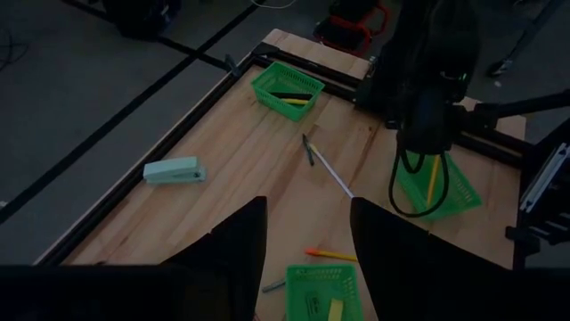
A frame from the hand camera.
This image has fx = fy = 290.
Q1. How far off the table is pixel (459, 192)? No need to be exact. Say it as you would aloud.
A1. thirty-two millimetres

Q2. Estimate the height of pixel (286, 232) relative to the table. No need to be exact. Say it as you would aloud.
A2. zero millimetres

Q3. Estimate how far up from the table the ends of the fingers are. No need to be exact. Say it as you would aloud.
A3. four hundred thirty-five millimetres

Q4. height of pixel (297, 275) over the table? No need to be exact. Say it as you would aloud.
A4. thirty-five millimetres

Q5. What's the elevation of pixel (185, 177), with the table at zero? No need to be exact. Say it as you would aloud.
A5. nineteen millimetres

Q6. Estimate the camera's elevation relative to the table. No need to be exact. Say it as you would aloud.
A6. five hundred thirty-seven millimetres

